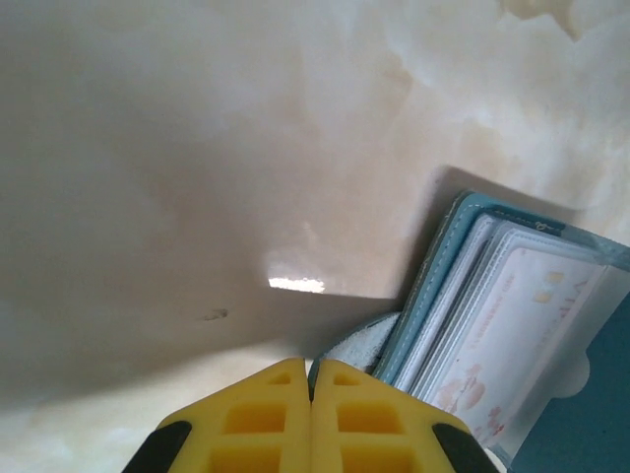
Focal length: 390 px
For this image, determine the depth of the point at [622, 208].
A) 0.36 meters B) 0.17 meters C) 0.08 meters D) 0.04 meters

B

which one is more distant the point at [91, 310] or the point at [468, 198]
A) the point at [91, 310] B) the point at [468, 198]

B

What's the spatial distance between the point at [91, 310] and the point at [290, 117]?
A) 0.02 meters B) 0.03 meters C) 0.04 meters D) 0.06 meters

D

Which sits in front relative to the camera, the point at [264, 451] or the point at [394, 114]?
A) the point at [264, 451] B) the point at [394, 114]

A

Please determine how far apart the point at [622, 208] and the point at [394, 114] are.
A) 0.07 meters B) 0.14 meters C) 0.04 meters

B

